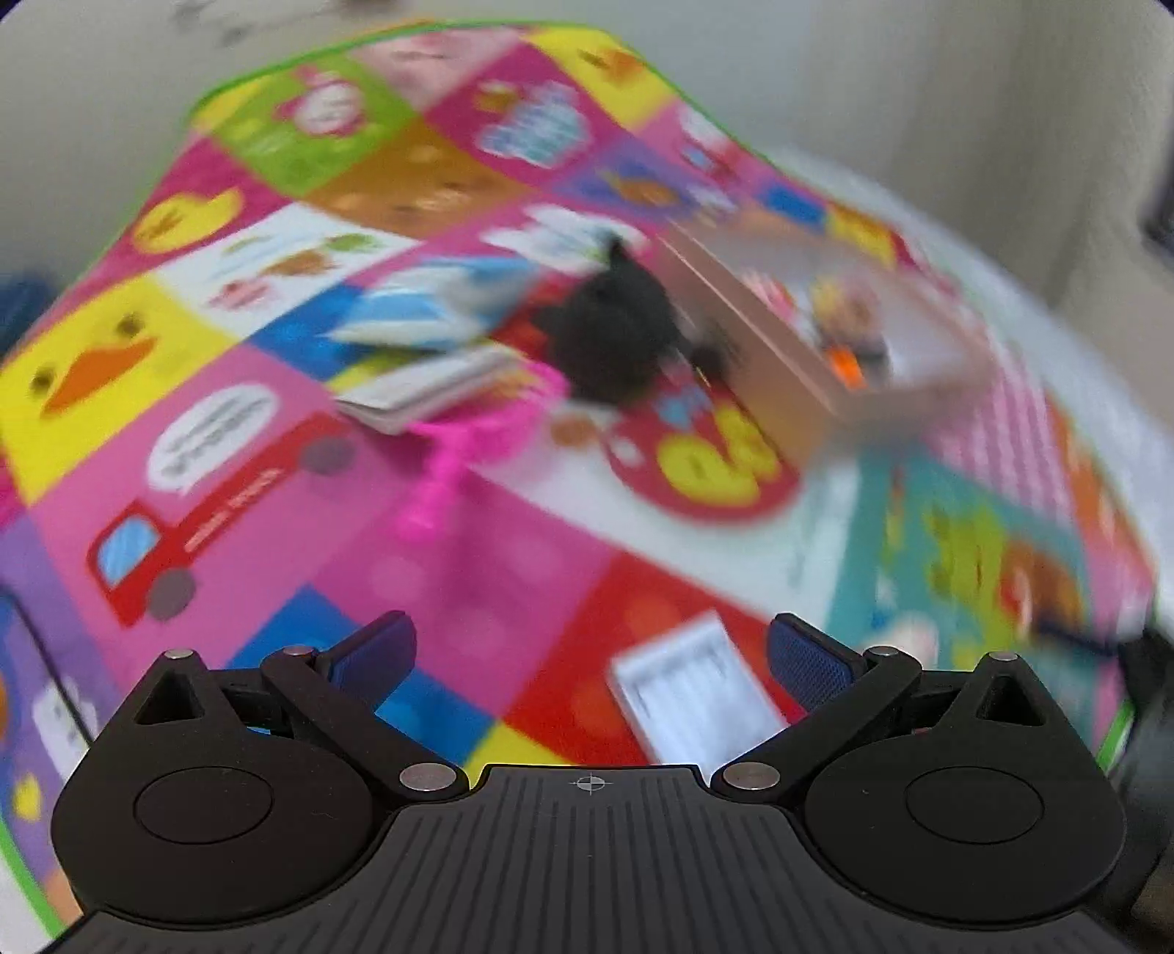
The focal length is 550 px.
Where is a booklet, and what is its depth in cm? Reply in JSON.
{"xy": [434, 381], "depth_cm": 24.7}
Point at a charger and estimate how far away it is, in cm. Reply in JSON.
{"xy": [688, 693], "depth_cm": 19.6}
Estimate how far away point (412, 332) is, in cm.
28.6
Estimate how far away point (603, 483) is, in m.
0.27
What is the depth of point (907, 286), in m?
0.38
